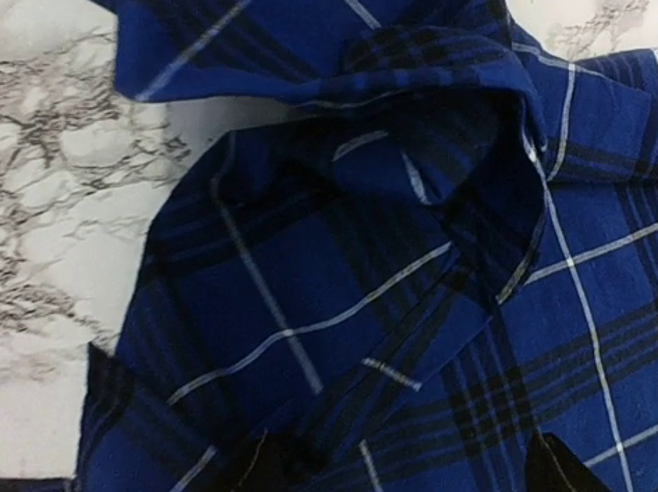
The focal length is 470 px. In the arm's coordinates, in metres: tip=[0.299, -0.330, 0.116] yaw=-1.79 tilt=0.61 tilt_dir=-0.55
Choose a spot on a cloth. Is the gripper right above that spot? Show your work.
Cloth: at (504, 242)
Spot straight below the gripper: (360, 389)
Offset right in the picture ≈ 0.056 m
Offset up in the picture ≈ 0.055 m
Picture right, in the arm's axes = (cos(yaw), sin(yaw)) = (cos(-1.79), sin(-1.79)) = (-0.217, -0.976)
Picture up, in the arm's axes = (-sin(yaw), cos(yaw)) = (0.976, -0.217)
Move = offset right × picture right + offset up × picture up = 0.056 × (-0.217, -0.976) + 0.055 × (0.976, -0.217) = (0.042, -0.067) m
New position = tip + move = (0.299, -0.330) + (0.042, -0.067) = (0.341, -0.397) m
Length of the move = √(0.042² + (-0.067)²) = 0.079 m
Lined up (within 0.02 m)? 0.079 ≥ 0.02, so no
